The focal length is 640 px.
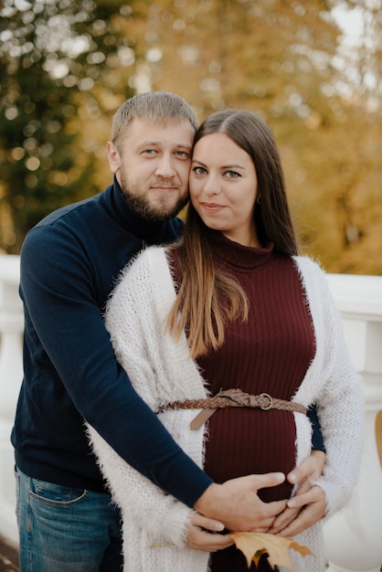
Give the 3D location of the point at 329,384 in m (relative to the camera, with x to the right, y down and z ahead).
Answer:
(0.37, 0.26, 1.70)

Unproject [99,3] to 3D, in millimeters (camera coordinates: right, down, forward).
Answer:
(-2039, -6281, 14141)

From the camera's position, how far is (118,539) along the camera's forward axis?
1.85m

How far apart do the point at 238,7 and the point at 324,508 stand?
8245 mm

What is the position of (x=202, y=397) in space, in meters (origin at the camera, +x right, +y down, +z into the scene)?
(0.03, 0.28, 1.56)

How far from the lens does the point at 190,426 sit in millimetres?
1535

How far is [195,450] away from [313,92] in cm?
701

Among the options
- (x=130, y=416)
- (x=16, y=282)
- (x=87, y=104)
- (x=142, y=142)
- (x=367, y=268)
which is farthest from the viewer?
(x=87, y=104)

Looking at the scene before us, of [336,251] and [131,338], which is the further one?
[336,251]

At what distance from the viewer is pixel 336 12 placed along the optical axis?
716 centimetres

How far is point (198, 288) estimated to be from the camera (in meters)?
1.59

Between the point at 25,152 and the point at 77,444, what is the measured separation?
47.2 ft

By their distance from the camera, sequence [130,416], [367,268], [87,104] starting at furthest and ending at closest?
1. [87,104]
2. [367,268]
3. [130,416]

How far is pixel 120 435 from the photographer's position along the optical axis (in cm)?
146

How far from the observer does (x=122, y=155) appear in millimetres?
1819

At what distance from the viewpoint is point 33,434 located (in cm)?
179

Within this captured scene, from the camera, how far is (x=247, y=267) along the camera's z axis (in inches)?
66.9

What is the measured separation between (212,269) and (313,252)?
22.2ft

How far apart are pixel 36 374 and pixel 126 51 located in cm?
1331

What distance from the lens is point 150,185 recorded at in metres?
1.77

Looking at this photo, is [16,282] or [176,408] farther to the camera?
[16,282]

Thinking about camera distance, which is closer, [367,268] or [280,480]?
[280,480]

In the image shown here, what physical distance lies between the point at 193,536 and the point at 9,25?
14.7 m
